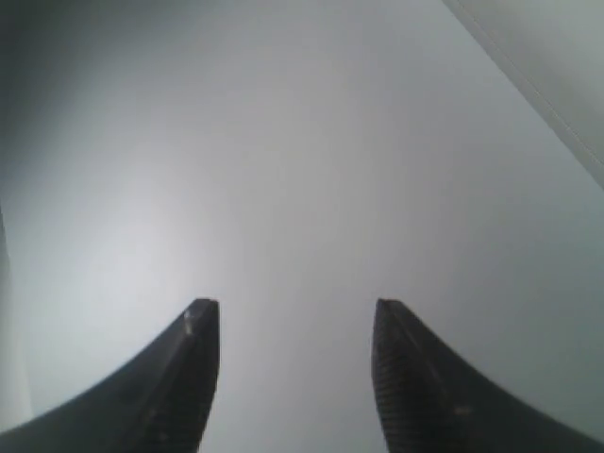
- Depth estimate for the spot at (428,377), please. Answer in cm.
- 8.1cm
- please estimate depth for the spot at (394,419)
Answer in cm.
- 9.9cm
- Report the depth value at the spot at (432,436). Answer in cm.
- 7.5cm
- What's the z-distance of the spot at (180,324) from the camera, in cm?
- 9.8cm
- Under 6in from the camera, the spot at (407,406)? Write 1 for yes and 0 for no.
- 1
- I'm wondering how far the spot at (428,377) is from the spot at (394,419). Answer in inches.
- 1.0in
